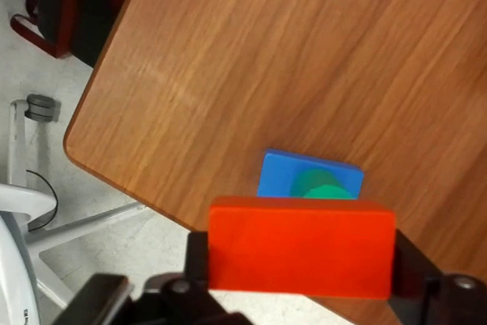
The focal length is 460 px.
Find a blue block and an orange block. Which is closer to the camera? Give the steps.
Blue block: pixel (286, 164), depth ≈ 26.8 cm
Orange block: pixel (294, 245), depth ≈ 14.7 cm
Depths: 14.7 < 26.8
Closer: orange block
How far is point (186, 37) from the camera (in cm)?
28.9
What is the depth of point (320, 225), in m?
0.146
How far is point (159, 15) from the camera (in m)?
0.289
